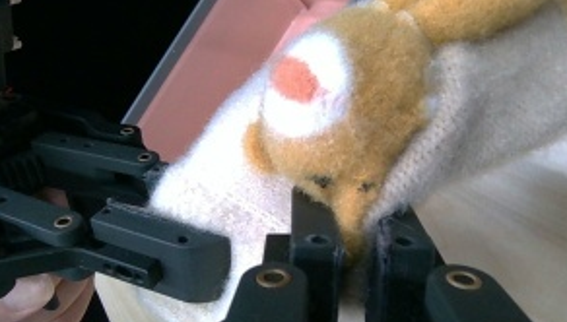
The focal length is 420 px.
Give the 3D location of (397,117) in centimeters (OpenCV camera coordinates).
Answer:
(2.3, -0.9, 8.4)

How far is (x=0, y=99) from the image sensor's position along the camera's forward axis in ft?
0.58

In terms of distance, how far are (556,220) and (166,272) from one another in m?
0.19

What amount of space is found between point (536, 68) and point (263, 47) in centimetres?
36.1

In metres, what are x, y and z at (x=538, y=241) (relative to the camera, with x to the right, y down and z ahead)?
(0.130, 0.041, 0.207)

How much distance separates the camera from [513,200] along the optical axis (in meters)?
0.23

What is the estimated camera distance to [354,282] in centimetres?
9.0

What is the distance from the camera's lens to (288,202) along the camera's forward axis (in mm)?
121

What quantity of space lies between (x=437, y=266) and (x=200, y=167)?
0.08 meters

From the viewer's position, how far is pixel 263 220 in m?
0.12

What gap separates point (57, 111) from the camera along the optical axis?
181 millimetres

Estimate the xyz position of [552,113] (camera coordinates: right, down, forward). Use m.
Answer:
(0.058, -0.010, 0.089)

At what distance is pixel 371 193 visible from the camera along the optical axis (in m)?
0.09

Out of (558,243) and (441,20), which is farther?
(558,243)

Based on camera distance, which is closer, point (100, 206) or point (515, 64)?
point (515, 64)

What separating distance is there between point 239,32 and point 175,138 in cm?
11.9

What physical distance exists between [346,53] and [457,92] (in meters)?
0.02

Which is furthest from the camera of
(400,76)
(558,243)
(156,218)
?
(558,243)

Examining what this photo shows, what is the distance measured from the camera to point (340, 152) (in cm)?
8.4

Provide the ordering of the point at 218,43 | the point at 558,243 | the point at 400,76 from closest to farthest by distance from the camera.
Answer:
1. the point at 400,76
2. the point at 558,243
3. the point at 218,43

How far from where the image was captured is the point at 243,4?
402 mm

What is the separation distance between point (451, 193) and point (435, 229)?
0.02 meters
